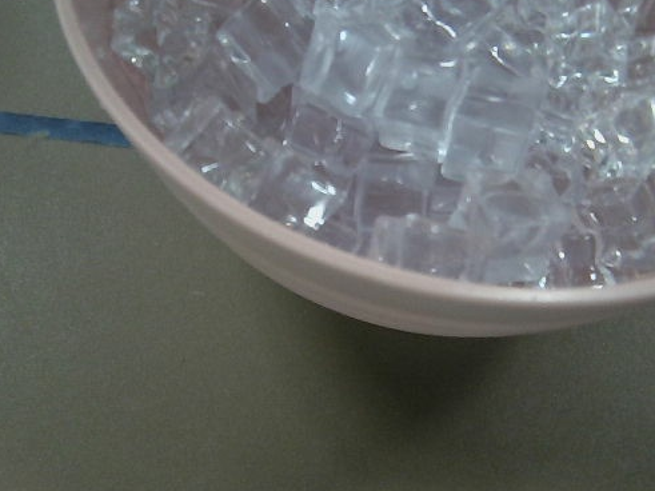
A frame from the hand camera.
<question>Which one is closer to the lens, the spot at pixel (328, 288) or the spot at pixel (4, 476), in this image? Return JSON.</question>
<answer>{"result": "spot at pixel (328, 288)"}</answer>
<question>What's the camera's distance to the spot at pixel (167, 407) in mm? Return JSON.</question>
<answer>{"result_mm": 192}</answer>
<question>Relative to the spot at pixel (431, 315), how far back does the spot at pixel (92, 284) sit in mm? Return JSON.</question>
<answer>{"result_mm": 87}</answer>
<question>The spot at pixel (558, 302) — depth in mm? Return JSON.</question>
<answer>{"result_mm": 107}</answer>
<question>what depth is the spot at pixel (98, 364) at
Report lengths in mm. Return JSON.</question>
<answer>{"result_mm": 198}</answer>
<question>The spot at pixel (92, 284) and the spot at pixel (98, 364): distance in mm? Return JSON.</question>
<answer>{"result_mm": 28}</answer>
